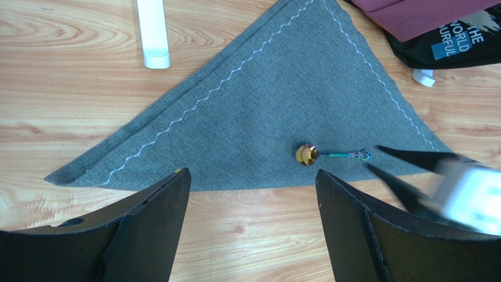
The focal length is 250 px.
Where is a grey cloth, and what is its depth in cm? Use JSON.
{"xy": [294, 88], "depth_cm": 39.7}
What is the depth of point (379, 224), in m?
0.074
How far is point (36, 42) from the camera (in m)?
0.280
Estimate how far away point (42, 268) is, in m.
0.050
